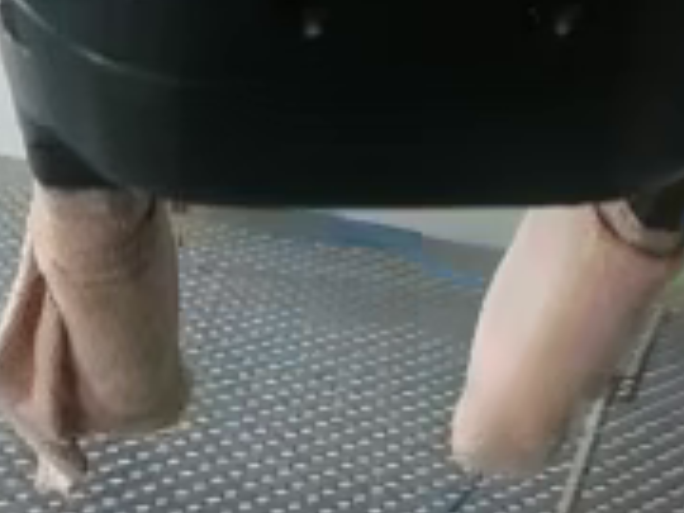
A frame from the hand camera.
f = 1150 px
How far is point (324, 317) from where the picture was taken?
Maybe 91.9 centimetres.
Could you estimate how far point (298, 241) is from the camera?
102.4 centimetres, roughly.
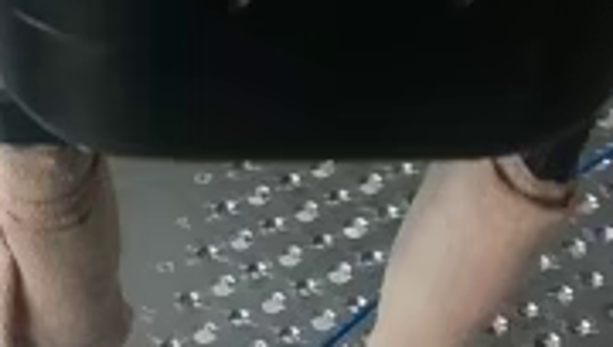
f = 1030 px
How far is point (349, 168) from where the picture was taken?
Maybe 41.0 centimetres.
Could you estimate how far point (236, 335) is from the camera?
37.7 centimetres, roughly.
